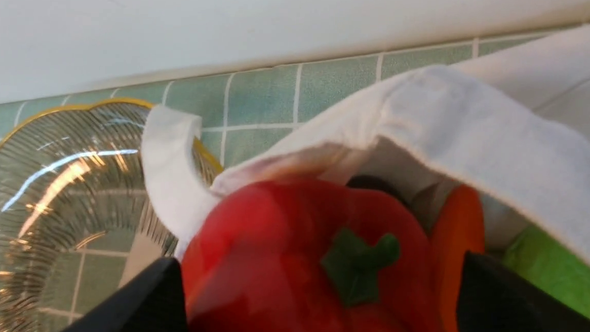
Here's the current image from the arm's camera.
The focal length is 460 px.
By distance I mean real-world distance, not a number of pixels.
Between the spot at pixel (524,55) and the spot at pixel (465,104), what's the distance? Answer in a sentence. -> I'd say 8.1 cm.
Measure how far the spot at pixel (41,311) and the spot at pixel (525,303) are from each other. Tell me briefly. -> 31.5 cm or so.
In this picture, how far from the camera is the spot at pixel (207,31)? Tell me briefly. -> Around 25.4 cm.
What depth does the camera see the spot at pixel (28,192) at? Tell me briefly. -> Around 33.8 cm.
In this picture, how far from the camera is the spot at pixel (41,311)? Answer in a sentence. -> That's 30.8 cm.
depth of the spot at pixel (524,55) relative to the spot at pixel (465,104), how much more
Tell me briefly. -> Something like 6.0 cm.
dist the spot at pixel (207,31) to the spot at pixel (466,59)? Tell me briefly. -> Roughly 13.6 cm in a straight line.
Can you tell how far the spot at pixel (525,303) is from the camera? Answer in a sentence. -> That's 8.2 cm.
